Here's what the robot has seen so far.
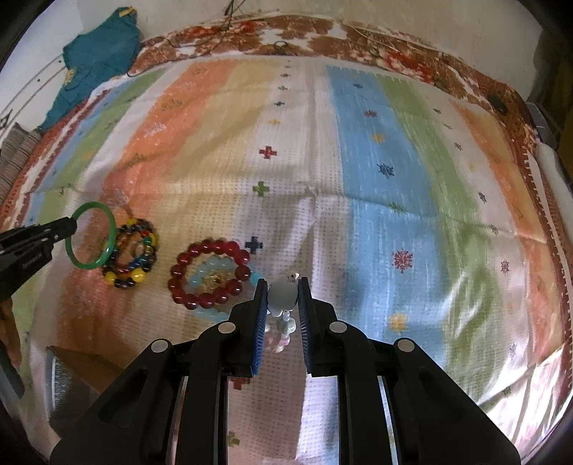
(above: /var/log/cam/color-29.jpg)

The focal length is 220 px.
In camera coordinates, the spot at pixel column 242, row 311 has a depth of 0.09 m.
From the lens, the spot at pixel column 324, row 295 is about 0.17 m away.
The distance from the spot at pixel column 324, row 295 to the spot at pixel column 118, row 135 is 0.40 m.
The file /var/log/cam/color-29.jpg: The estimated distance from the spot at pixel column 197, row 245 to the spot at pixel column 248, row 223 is 0.05 m.
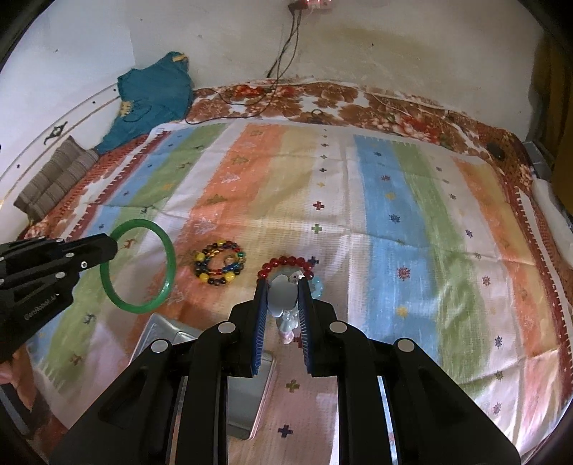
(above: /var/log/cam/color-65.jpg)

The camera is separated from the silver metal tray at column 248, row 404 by 0.19 m.
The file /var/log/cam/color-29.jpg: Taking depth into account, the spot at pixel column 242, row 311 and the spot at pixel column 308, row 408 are 0.11 m apart.
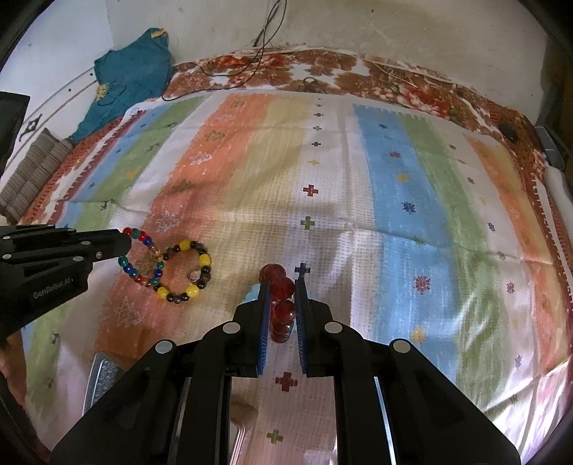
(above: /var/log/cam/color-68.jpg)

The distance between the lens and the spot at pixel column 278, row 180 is 0.30 m.
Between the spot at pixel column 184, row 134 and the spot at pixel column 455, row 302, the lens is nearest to the spot at pixel column 455, row 302.
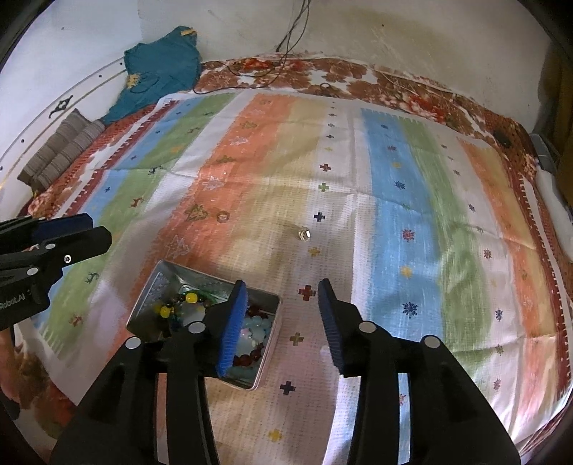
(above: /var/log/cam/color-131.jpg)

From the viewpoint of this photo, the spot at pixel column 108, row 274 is 0.25 m away.
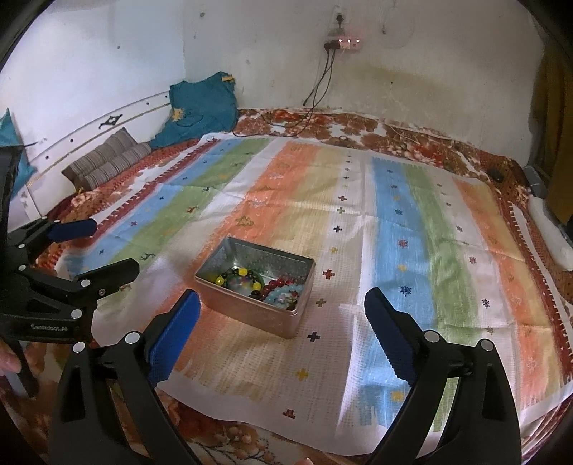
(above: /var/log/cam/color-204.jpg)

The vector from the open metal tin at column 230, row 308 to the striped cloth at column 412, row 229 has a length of 0.40 m.
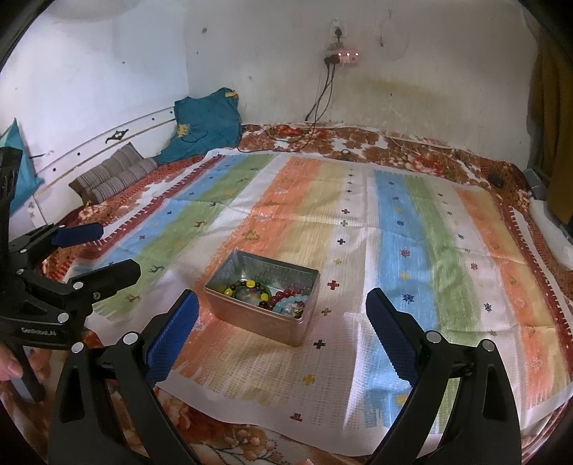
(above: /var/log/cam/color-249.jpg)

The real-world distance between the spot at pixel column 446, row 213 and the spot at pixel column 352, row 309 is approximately 0.47 m.
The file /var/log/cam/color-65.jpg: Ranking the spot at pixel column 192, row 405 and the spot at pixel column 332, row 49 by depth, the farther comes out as the spot at pixel column 332, row 49.
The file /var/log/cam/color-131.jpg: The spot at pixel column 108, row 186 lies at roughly 0.38 m from the camera.
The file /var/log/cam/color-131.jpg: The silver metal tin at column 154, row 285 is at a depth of 0.20 m.
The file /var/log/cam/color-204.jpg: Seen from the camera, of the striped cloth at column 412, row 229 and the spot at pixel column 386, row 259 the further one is the striped cloth at column 412, row 229.
